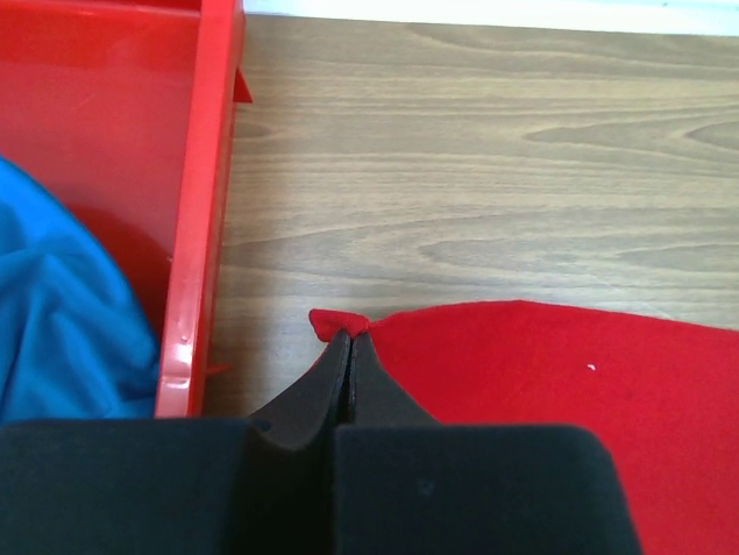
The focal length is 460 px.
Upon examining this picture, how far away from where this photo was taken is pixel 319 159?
261 millimetres

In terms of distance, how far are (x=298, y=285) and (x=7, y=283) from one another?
0.127 metres

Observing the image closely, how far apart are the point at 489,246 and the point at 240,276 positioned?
0.140 metres

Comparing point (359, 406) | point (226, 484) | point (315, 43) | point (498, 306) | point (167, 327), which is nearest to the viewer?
point (226, 484)

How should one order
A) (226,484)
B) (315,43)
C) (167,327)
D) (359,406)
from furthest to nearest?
(315,43) > (167,327) > (359,406) > (226,484)

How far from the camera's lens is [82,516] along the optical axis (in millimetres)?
30

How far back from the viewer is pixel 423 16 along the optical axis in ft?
0.907

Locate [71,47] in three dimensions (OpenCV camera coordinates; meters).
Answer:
(-0.172, -0.133, 0.263)

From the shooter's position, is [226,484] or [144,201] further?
[144,201]

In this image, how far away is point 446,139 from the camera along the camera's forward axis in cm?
26.5

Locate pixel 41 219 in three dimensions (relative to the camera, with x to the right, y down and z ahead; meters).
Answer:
(-0.133, -0.024, 0.184)

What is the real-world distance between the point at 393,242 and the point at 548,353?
0.341 feet

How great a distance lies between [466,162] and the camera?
10.37 inches

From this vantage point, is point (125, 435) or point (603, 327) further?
point (603, 327)

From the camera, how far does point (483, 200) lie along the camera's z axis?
261 mm

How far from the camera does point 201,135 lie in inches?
7.01

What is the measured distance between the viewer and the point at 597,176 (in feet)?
0.869

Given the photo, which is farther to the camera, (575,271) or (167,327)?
(575,271)

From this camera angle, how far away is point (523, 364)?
0.244 m

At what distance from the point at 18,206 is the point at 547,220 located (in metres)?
0.256

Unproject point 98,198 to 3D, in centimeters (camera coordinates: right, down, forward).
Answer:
(-15.0, -4.4, 25.1)

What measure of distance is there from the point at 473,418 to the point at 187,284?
0.514ft

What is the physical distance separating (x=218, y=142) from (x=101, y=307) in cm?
7.9
